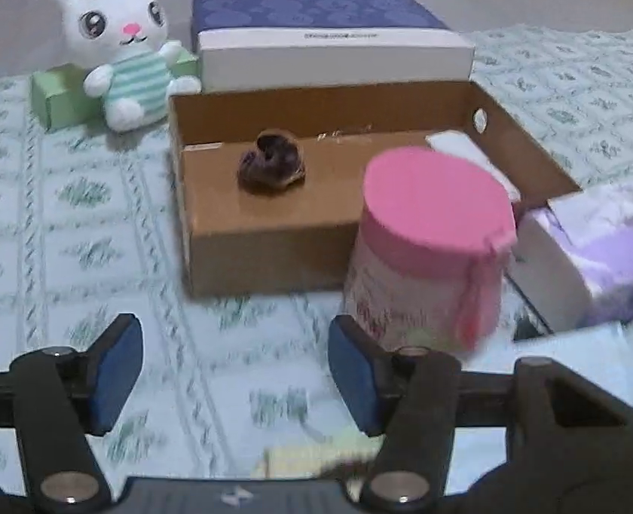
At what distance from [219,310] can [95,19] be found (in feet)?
1.085

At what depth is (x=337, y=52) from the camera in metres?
0.649

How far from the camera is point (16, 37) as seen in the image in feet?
2.407

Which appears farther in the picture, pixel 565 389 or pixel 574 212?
pixel 574 212

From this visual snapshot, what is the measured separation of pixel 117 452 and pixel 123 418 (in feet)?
0.081

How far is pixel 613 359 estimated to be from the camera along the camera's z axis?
338 mm

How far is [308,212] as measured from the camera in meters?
0.496

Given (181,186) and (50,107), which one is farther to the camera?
(50,107)

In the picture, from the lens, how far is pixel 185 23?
2.616 ft

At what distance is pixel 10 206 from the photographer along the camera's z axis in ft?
1.481

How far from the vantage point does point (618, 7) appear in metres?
1.206

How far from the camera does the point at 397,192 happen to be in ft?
1.022

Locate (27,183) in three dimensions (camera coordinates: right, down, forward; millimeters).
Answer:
(-272, -66, 479)

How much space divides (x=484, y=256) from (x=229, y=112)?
1.097 ft

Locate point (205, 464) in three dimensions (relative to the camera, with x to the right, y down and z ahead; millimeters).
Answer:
(-62, 124, 312)

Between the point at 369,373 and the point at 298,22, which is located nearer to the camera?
the point at 369,373

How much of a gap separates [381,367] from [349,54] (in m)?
0.610

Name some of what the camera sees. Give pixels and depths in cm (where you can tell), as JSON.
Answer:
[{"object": "small green box", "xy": [59, 97], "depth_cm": 53.8}, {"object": "white plush bunny", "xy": [119, 56], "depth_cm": 52.0}, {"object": "purple tissue pack", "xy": [604, 252], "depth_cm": 39.0}, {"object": "dark purple scrunchie", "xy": [271, 163], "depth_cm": 49.6}, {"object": "rolled white towel", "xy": [466, 151]}, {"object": "brown cardboard tray", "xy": [273, 237], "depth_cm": 37.9}]
